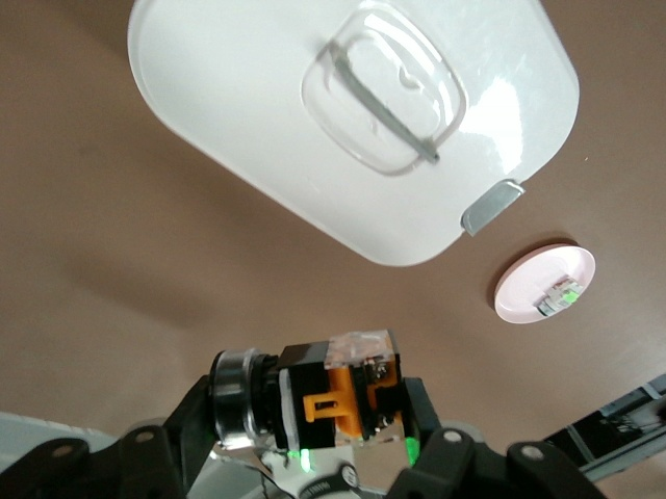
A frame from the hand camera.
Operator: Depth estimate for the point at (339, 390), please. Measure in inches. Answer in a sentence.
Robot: It's 5.3 in away.
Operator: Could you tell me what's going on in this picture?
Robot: A black robotic gripper is at the bottom of the view, by an orange, black and clear part, over a brown surface with a large white lidded object and a small pink dish.
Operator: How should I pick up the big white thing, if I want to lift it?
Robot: Lift it by the handle on top.
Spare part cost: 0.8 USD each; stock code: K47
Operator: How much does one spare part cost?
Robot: 0.8 USD
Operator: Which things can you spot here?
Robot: A white lid-like object with a handle, a small pale pink dish holding a little clear and green piece, a black gripper, and an orange, black and clear part on a brown surface.
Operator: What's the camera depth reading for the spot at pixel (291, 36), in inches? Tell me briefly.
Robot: Maybe 10.3 in.
